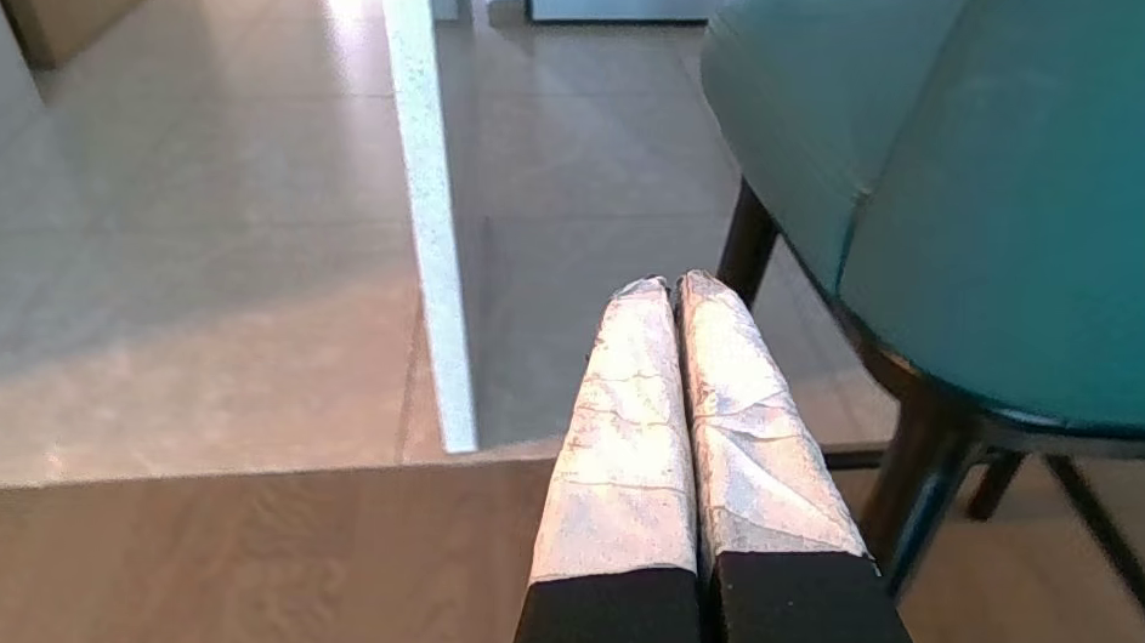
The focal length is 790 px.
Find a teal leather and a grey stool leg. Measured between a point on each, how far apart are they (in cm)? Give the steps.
Teal leather: pixel (822, 46), depth ≈ 47.2 cm
Grey stool leg: pixel (930, 456), depth ≈ 38.5 cm
Offset across the image ≈ 23.5 cm
Depth offset = 47.2 - 38.5 = 8.7 cm
Straight-line distance = √(offset across the image² + depth offset²) = √(23.5² + 8.7²) = 25.1 cm
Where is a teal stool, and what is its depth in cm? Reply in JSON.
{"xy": [1054, 153], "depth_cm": 24.2}
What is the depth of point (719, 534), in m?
0.084
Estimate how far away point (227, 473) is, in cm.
99.0
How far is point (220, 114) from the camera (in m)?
1.812
